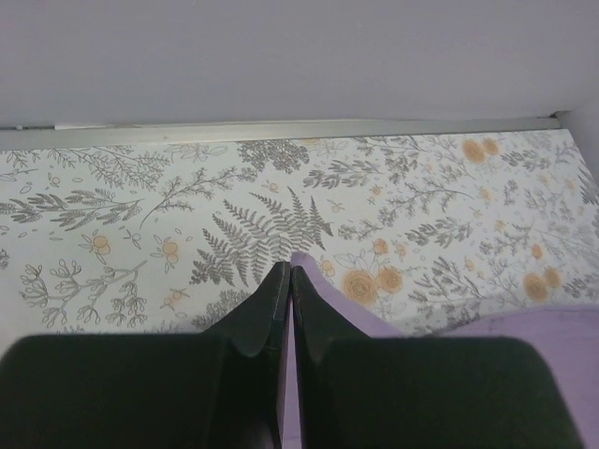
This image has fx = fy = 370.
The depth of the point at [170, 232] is 33.7 centimeters.
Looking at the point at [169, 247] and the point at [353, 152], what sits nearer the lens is the point at [169, 247].
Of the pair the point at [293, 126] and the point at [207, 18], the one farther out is the point at [293, 126].
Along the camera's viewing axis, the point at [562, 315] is 46.2 centimeters out.
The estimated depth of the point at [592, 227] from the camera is 56.0 centimeters.
